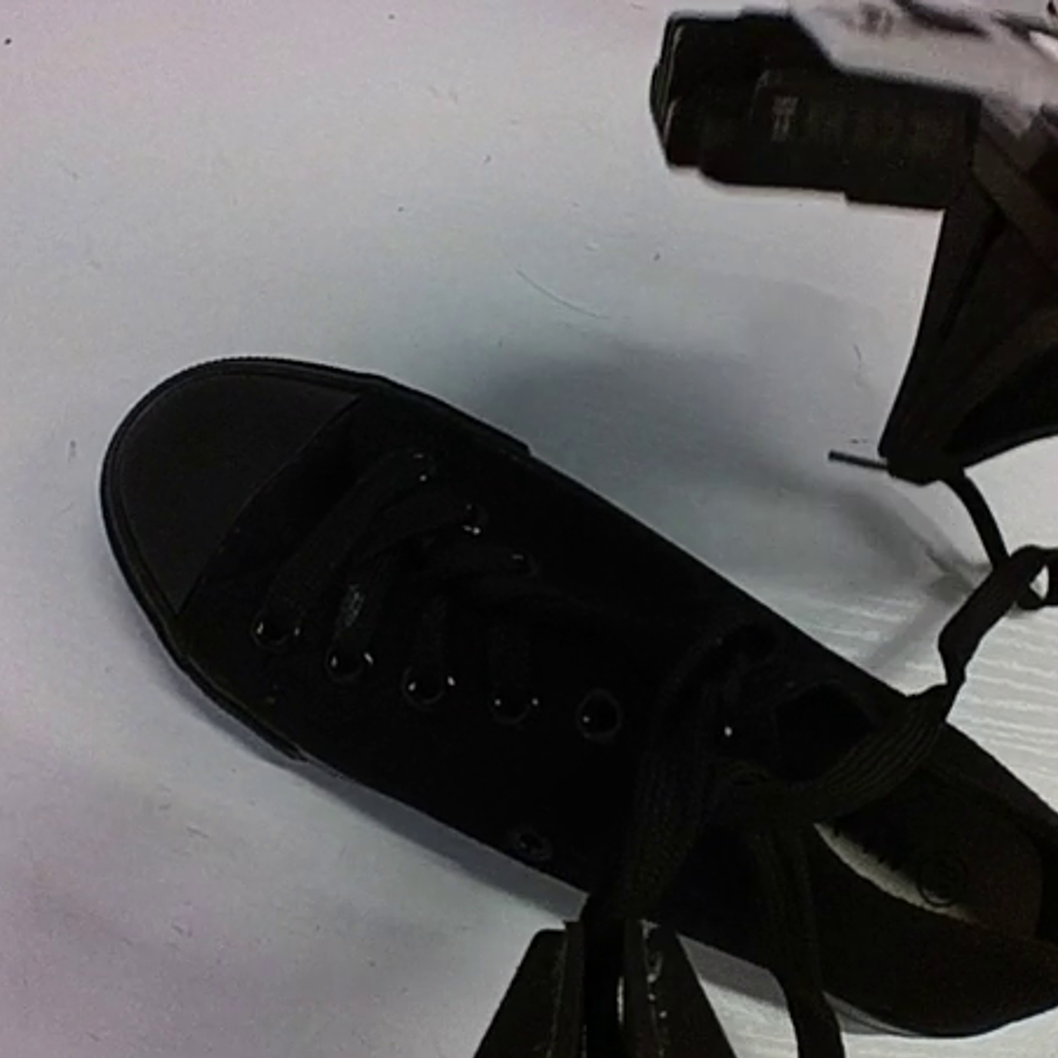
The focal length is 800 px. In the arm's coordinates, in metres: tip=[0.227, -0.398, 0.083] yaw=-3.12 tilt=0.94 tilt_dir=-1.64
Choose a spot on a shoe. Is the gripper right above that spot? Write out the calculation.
Shoe: pixel (416, 608)
Going straight down, the gripper lands at: (615, 952)
Offset right in the image ~ -0.034 m
Offset up in the image ~ 0.060 m
Image right, in the arm's axes = (cos(yaw), sin(yaw)) = (cos(-3.12), sin(-3.12)) = (-1.000, -0.022)
Image up, in the arm's axes = (-sin(yaw), cos(yaw)) = (0.022, -1.000)
Move = offset right * image right + offset up * image up = -0.034 * (-1.000, -0.022) + 0.060 * (0.022, -1.000) = (0.035, -0.059) m
New position = tip + move = (0.227, -0.398) + (0.035, -0.059) = (0.262, -0.457) m
Length of the move = sqrt(0.035**2 + (-0.059)**2) = 0.069 m
Lined up (within 0.02 m)? 0.069 >= 0.02, so no
